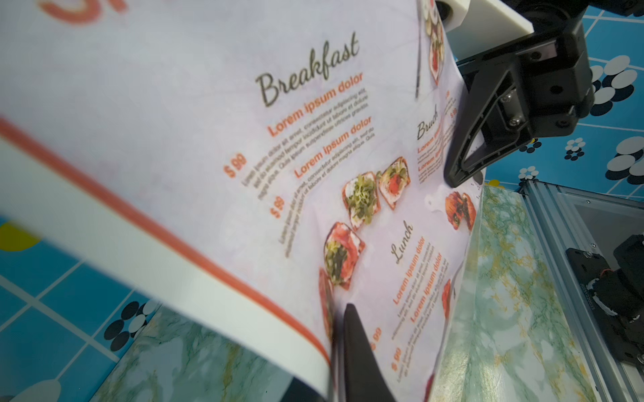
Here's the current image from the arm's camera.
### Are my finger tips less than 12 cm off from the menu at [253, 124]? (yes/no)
Yes

